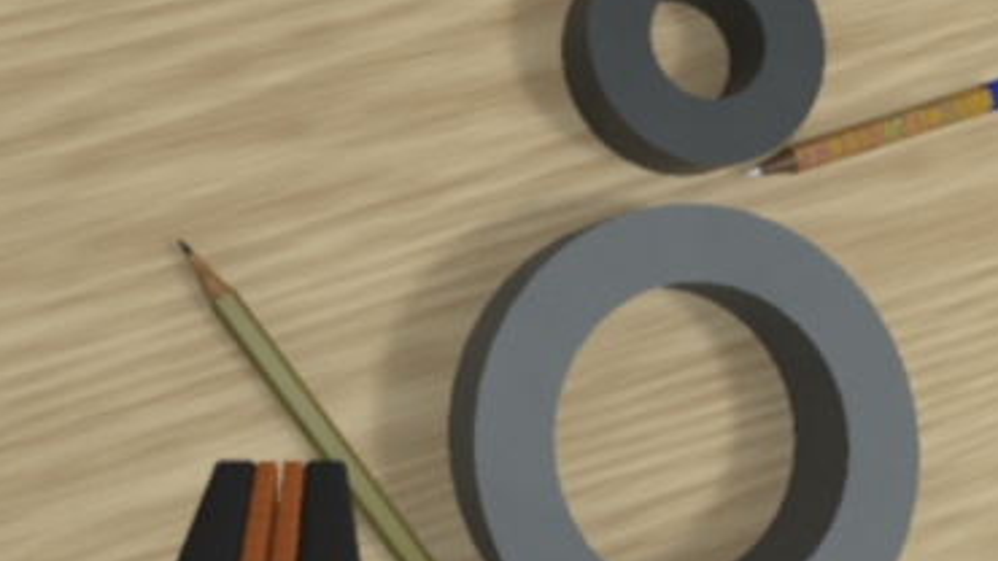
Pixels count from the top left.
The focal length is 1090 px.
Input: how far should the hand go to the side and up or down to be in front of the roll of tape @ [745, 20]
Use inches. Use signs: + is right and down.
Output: [4, -1]
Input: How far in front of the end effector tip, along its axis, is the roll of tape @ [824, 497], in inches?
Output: 5
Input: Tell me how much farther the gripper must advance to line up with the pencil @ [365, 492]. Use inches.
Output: 4
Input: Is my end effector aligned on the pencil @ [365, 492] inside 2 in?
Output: no
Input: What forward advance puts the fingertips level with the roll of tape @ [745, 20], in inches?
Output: 7
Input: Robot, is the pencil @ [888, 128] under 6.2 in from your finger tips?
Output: no
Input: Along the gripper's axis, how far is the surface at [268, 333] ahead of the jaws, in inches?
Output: 5
